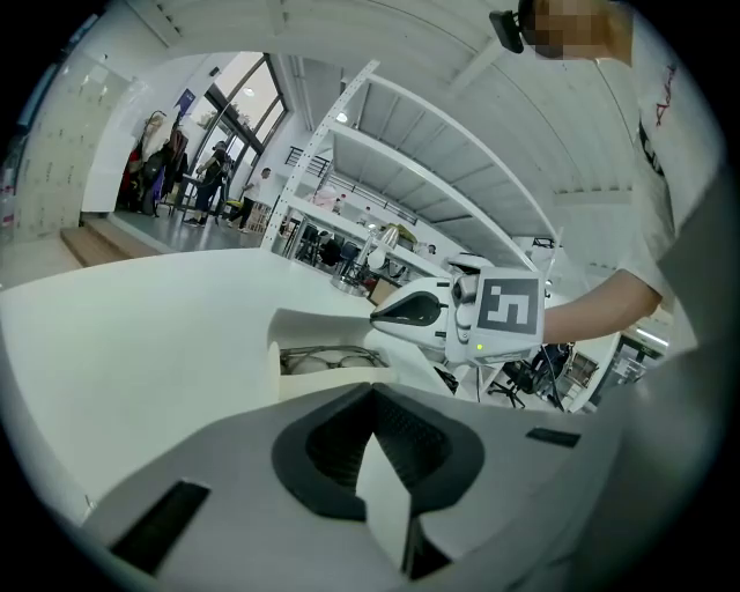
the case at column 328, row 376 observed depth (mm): 179
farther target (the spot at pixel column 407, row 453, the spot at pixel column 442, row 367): spot at pixel column 442, row 367
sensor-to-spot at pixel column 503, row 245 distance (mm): 1011
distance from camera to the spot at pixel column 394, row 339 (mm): 407
